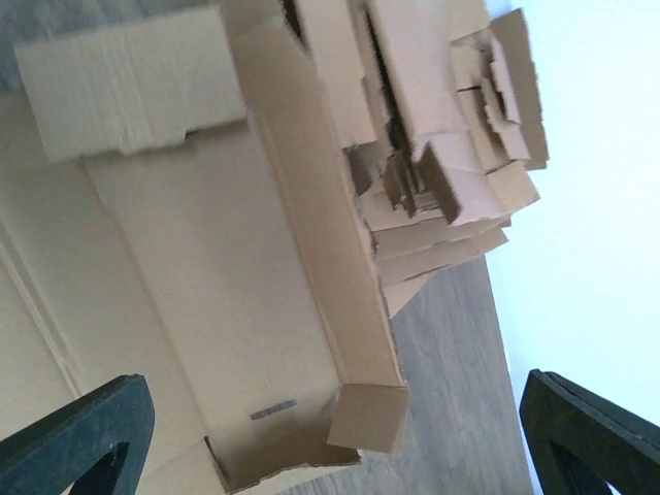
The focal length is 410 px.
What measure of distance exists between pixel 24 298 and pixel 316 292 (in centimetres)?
14.9

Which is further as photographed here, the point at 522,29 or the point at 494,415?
the point at 494,415

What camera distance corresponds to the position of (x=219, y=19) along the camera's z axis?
176 millimetres

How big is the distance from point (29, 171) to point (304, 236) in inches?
5.61

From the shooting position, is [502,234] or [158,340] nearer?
[158,340]

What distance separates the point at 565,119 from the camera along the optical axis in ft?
1.54

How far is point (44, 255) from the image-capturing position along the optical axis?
200mm

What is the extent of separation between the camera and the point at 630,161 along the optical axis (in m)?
0.45

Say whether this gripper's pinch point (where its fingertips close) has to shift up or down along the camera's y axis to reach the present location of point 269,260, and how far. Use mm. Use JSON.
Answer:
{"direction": "up", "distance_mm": 29}

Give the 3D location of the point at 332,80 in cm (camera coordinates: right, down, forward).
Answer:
(-0.1, -9.9, 23.4)

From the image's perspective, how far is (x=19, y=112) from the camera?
193 millimetres

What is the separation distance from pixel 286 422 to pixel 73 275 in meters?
0.15

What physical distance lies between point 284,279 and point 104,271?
0.10 m

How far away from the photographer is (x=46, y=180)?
0.20 metres

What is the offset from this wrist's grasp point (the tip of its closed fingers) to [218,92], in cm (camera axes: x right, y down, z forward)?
(-5.2, -10.5, 8.4)

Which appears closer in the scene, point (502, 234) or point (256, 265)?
point (256, 265)

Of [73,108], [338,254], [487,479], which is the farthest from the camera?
[487,479]

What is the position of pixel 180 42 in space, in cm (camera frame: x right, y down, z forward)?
(-6.6, -9.0, 17.2)

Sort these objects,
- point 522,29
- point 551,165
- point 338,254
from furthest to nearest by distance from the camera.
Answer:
point 551,165 → point 522,29 → point 338,254

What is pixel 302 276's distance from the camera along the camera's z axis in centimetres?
24.6

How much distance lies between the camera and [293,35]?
21.7 cm

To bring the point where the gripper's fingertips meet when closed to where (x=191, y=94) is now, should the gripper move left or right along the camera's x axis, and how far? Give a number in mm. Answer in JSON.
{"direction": "left", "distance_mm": 63}

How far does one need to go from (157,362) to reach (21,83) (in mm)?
162

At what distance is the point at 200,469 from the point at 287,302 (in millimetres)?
125

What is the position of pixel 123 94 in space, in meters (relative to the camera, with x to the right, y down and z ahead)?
(-0.090, -0.067, 0.171)

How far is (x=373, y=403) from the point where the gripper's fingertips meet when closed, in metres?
0.16

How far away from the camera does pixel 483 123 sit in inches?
16.47
